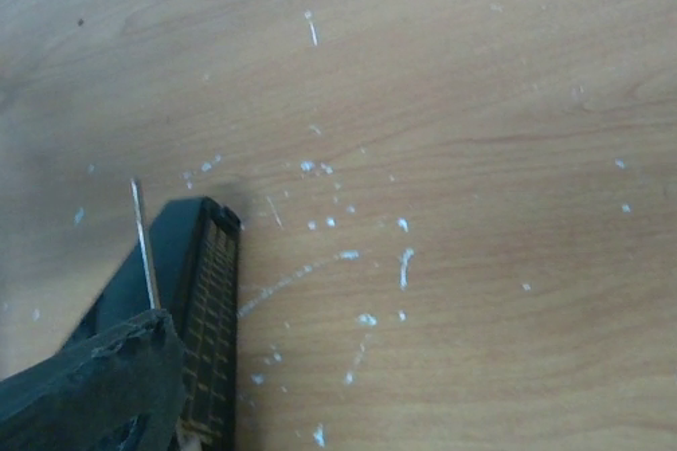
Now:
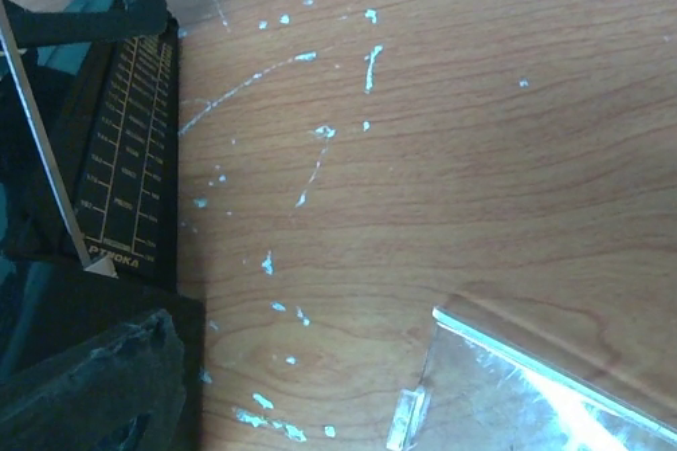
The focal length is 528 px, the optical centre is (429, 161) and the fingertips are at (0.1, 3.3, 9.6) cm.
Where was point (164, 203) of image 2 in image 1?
[229, 381]
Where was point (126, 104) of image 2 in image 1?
[206, 299]
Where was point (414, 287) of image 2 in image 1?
out of view
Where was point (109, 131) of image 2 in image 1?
[195, 325]
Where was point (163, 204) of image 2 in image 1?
[228, 383]
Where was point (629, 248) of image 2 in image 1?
[617, 425]
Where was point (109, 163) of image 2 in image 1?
[195, 353]
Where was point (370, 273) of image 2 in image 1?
[409, 445]
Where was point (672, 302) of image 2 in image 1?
out of view
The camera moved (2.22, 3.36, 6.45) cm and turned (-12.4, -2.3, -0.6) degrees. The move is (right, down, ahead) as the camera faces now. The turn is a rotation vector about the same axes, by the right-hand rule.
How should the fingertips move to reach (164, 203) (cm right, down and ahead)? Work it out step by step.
Same point in image 1: (229, 381)
Lens distortion: small
Corrected for the turn = (229, 381) rotated by (12.4, 2.3, 0.6) degrees = (263, 252)
Shift in x = 263 - 164 = 99 px
Pixels from centre = 263 - 429 = -166 px
Depth = (focal length * move right - pixels from centre * move ahead) / shift = (528 * 2.22 - (-166) * 6.45) / 99 = (1172.16 - (-1070.7)) / 99 = 2242.86 / 99 = 22.7 cm
Right of the camera = (x - centre x) * depth / focal length = (164 - 429) * 22.7 / 528 = -11.4 cm
Down from the camera = (y - centre y) * depth / focal length = (203 - 161) * 22.7 / 528 = 1.8 cm
Offset = (right, down, depth) - fingertips = (-11.4, 1.8, 22.7) - (0.1, 3.3, 9.6) = (-11.5, -1.5, 13.1) cm
If I closed now, would that point be between the fingertips? no
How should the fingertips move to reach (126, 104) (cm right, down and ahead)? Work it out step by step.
Same point in image 1: (206, 299)
Lens distortion: small
Corrected for the turn = (206, 299) rotated by (12.4, 2.3, 0.6) degrees = (236, 178)
Shift in x = 236 - 126 = 110 px
Pixels from centre = 236 - 429 = -193 px
Depth = (focal length * move right - pixels from centre * move ahead) / shift = (528 * 2.22 - (-193) * 6.45) / 110 = (1172.16 - (-1244.85)) / 110 = 2417.01 / 110 = 22.0 cm
Right of the camera = (x - centre x) * depth / focal length = (126 - 429) * 22.0 / 528 = -12.6 cm
Down from the camera = (y - centre y) * depth / focal length = (104 - 161) * 22.0 / 528 = -2.4 cm
Offset = (right, down, depth) - fingertips = (-12.6, -2.4, 22.0) - (0.1, 3.3, 9.6) = (-12.7, -5.7, 12.4) cm
If I closed now, would that point be between the fingertips? no
